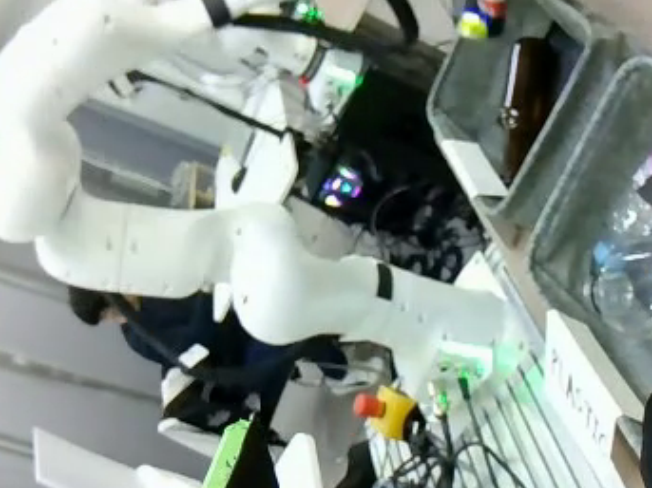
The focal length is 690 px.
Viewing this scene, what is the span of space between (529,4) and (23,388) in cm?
409.0

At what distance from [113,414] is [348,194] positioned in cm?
261.3

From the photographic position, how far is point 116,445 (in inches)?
162.11

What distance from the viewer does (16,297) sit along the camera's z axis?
14.482 feet

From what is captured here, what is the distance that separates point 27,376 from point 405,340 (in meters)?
3.807

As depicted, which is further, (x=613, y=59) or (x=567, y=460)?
(x=567, y=460)

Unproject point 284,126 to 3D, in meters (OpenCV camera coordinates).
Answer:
(-0.148, -0.400, 2.335)

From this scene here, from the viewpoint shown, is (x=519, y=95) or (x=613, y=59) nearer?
(x=613, y=59)

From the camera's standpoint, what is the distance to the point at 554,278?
59.8cm

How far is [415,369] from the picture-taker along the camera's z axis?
1020mm

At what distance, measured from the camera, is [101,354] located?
4464 mm

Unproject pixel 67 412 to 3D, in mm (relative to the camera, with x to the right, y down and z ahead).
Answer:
(-1668, 1043, 4104)

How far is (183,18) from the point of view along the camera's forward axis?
754 mm

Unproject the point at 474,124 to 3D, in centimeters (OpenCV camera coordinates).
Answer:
(19.6, -16.2, 90.1)

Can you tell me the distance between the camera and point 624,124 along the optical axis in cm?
53.9

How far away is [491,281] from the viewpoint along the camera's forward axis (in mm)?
1043

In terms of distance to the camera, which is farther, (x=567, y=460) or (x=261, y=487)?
(x=567, y=460)

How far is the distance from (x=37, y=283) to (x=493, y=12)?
14.734ft

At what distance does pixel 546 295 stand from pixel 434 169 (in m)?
1.936

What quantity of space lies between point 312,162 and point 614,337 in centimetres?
182.6

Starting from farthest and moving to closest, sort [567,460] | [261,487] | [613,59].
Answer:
[567,460], [613,59], [261,487]

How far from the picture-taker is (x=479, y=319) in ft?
3.212

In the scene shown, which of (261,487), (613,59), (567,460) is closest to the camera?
(261,487)
